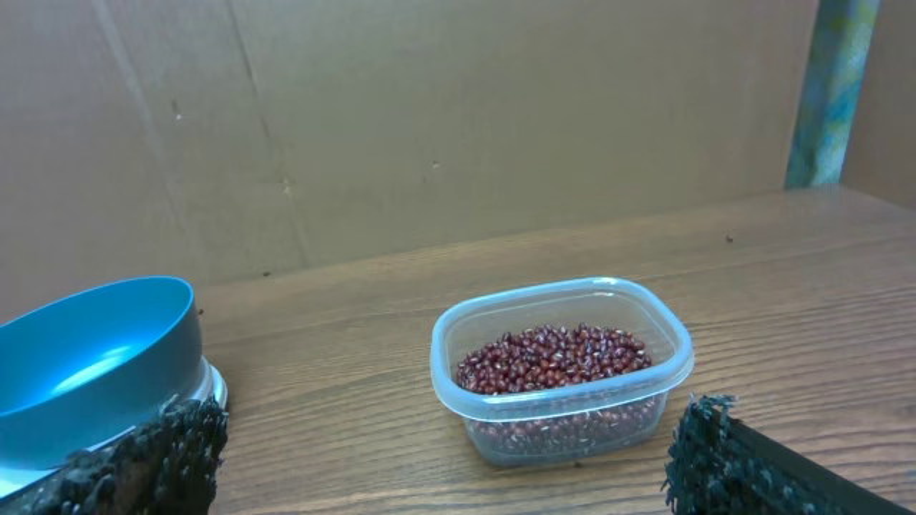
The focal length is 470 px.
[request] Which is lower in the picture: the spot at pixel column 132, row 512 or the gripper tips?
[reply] the spot at pixel column 132, row 512
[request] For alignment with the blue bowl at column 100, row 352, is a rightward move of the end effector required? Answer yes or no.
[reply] no
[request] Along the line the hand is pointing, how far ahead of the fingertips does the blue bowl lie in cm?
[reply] about 25.4 centimetres
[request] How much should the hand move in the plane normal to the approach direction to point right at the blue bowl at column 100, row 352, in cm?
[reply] left: 30.8 centimetres and down: 17.1 centimetres
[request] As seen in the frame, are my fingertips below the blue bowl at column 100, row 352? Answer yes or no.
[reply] yes
